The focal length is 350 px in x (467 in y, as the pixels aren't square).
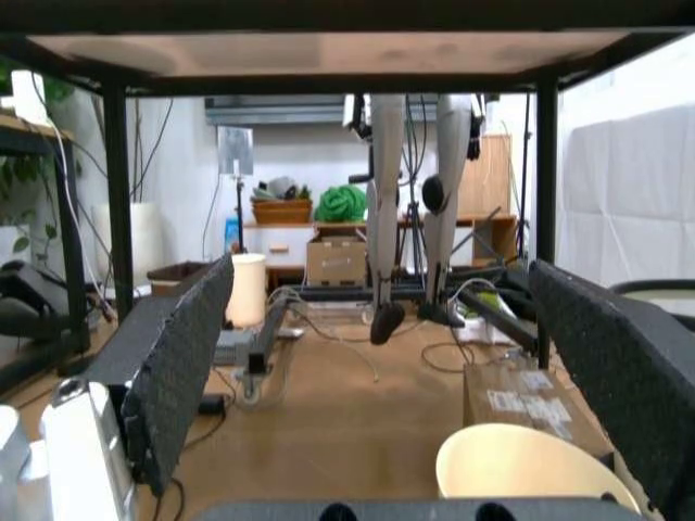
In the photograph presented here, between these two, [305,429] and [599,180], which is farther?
[599,180]

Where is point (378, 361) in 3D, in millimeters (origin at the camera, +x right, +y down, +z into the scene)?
(144, 298, 1468)

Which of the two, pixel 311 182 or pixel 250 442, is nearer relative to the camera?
pixel 250 442

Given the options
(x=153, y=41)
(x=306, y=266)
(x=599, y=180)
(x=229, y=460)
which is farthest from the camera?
(x=306, y=266)

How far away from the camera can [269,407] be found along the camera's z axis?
1.169m

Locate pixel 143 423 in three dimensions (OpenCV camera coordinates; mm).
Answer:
(-39, 23, 68)

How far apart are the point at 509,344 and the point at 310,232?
1243 millimetres

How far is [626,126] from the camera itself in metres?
1.415

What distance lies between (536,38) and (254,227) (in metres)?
1.832

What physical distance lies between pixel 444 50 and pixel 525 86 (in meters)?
0.311

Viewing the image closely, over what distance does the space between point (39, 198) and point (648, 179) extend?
3259 mm

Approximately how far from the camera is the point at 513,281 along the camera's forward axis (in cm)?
187.9

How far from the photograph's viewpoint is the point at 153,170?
2.535 meters

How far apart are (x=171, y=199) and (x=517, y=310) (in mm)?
2349

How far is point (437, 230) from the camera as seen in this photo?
1202 millimetres

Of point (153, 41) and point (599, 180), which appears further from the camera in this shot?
point (599, 180)

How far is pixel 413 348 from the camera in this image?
1588mm

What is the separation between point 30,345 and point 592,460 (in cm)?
211.3

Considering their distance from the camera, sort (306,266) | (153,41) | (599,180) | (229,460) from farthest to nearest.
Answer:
(306,266)
(599,180)
(229,460)
(153,41)

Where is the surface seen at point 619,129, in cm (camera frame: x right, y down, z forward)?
(114.9, -43.0, 144.6)

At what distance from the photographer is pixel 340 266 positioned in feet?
6.810

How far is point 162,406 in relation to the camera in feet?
0.245

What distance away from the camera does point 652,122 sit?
129.9 cm
